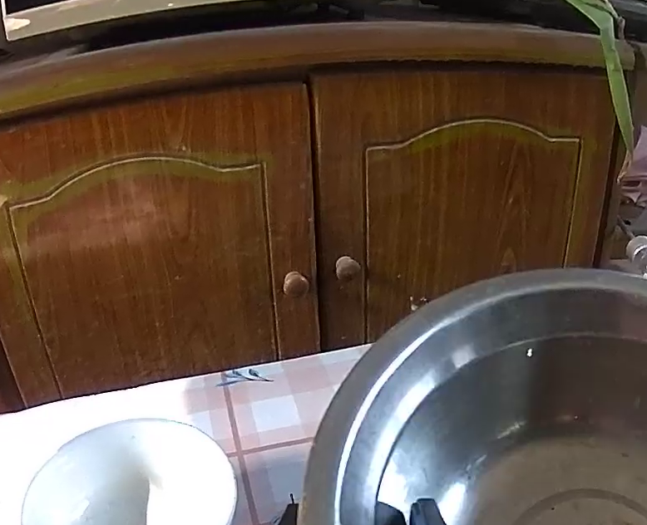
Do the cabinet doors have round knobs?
Yes, each of the two doors has a round knob.
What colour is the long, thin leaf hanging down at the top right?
Green
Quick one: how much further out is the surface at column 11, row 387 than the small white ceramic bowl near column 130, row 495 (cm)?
Around 30.3 cm deeper.
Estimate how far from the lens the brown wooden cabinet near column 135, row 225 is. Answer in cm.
Maybe 61.3 cm.
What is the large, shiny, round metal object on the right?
It is a large metal basin.
